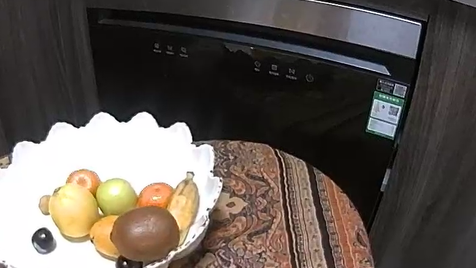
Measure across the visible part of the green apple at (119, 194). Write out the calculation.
Actual size: about 4.4 cm
Edge pixels: (98, 205), (132, 188)
Apparent size = sqrt((132 - 98)^2 + (205 - 188)^2) = 38 px
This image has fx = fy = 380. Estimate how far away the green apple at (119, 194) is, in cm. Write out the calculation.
Depth = focal length * actual size / apparent size = 380 * 4.4 / 38 = 44.0 cm
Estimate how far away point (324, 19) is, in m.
0.47
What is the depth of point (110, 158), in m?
0.51
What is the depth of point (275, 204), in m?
0.47
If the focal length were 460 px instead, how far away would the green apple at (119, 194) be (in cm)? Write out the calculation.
Depth = focal length * actual size / apparent size = 460 * 4.4 / 38 = 53.3 cm
